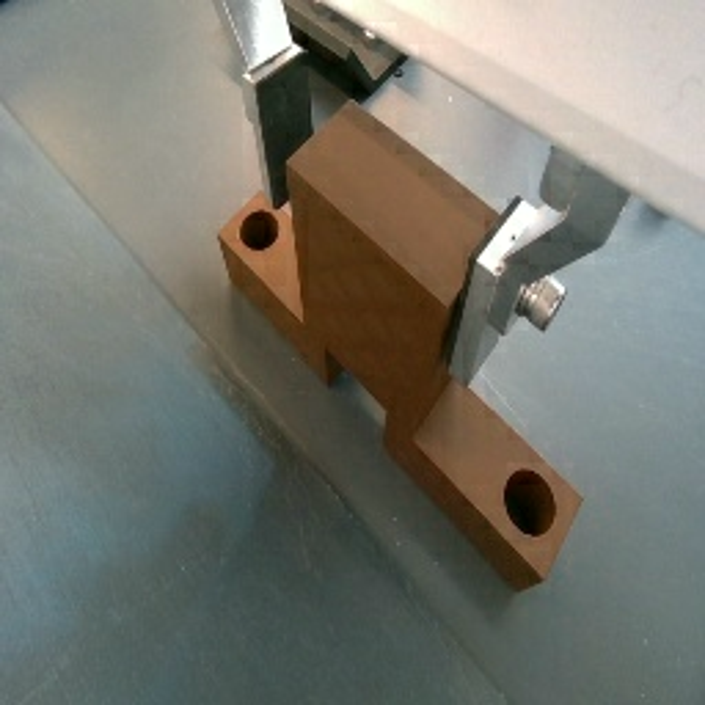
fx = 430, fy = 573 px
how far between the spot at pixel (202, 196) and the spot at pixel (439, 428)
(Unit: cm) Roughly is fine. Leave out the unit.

18

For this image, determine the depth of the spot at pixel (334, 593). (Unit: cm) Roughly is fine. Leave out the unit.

17

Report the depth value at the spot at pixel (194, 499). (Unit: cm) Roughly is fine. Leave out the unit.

18

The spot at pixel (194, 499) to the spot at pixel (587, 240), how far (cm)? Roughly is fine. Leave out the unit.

16

